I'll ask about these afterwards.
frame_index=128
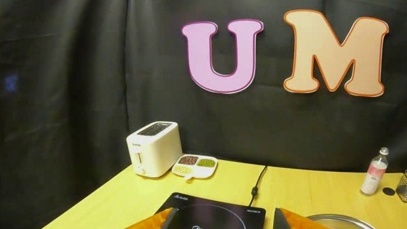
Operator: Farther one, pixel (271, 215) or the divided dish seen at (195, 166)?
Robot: the divided dish seen at (195, 166)
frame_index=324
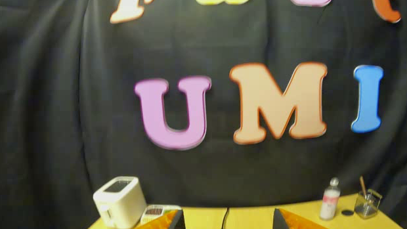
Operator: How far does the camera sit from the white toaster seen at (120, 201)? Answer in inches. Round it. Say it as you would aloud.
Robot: twenty-three inches
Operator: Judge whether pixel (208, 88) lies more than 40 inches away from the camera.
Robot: no
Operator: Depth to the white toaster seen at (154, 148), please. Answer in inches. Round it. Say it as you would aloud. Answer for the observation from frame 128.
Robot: twenty-five inches
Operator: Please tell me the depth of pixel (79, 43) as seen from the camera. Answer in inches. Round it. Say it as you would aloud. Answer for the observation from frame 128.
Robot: twenty-six inches
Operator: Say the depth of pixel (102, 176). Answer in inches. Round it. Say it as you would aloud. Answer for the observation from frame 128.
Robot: thirty-one inches
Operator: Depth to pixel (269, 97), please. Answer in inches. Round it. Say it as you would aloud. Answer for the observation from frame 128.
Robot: twenty-six inches
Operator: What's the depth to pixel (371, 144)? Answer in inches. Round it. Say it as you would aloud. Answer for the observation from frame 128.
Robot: twenty-two inches
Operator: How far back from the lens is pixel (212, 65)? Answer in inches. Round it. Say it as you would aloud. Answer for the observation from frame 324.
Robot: twenty-eight inches
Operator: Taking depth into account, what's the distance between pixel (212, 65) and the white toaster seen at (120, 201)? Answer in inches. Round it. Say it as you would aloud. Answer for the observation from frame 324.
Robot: twenty-four inches
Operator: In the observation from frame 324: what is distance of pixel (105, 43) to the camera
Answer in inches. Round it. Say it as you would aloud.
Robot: thirty-one inches
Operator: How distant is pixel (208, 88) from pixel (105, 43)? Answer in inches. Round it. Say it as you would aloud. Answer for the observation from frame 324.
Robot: twenty inches
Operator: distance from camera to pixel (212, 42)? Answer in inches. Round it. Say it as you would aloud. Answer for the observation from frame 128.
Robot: twenty-seven inches
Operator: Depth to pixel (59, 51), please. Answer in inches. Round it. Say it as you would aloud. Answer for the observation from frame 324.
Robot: twenty-eight inches
